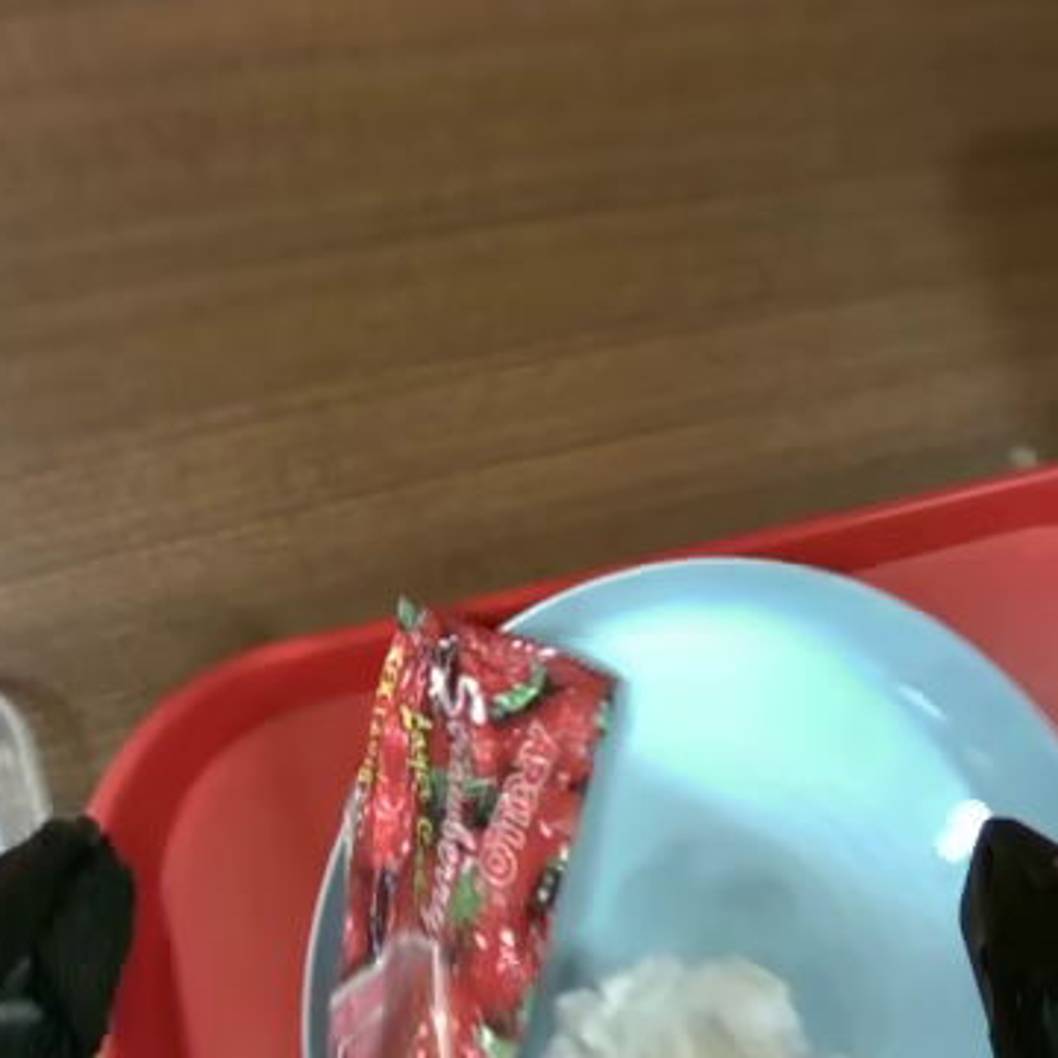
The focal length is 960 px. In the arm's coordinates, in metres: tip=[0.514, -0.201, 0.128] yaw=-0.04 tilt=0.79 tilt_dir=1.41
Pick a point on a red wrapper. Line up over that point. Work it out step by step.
Red wrapper: at (474, 794)
Going straight down, the gripper lands at: (479, 860)
Offset right in the picture ≈ -0.002 m
Offset up in the picture ≈ 0.013 m
Picture right, in the arm's axes = (cos(yaw), sin(yaw)) = (cos(-0.04), sin(-0.04)) = (0.999, -0.040)
Picture up, in the arm's axes = (-sin(yaw), cos(yaw)) = (0.040, 0.999)
Move = offset right · picture right + offset up · picture up = -0.002 · (0.999, -0.040) + 0.013 · (0.040, 0.999) = (-0.001, 0.013) m
Target = tip + move = (0.514, -0.201) + (-0.001, 0.013) = (0.513, -0.188) m
Length of the move = √((-0.001)² + 0.013²) = 0.013 m
Lined up already (within 0.02 m)? 0.013 < 0.02, so yes
